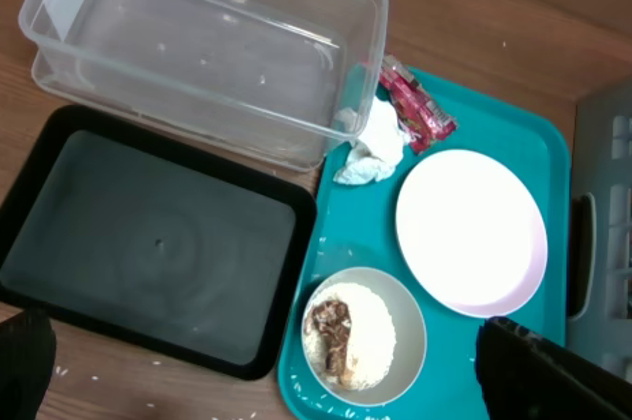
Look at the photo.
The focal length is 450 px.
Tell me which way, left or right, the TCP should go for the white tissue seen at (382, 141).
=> right
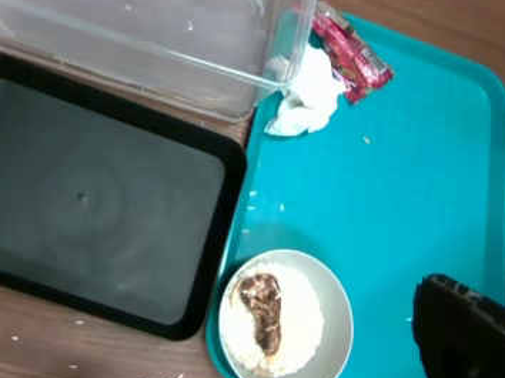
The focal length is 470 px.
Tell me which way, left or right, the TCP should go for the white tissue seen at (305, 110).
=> right
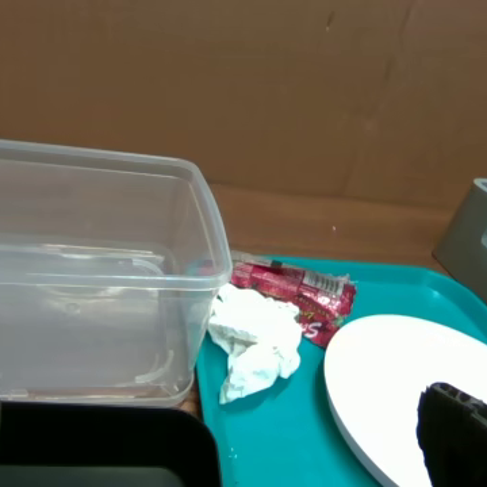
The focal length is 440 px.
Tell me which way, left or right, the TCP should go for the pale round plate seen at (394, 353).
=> right
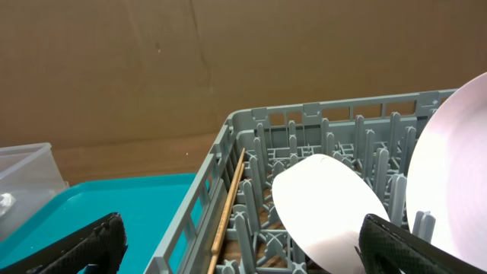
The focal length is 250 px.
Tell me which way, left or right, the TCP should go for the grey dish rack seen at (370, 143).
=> right
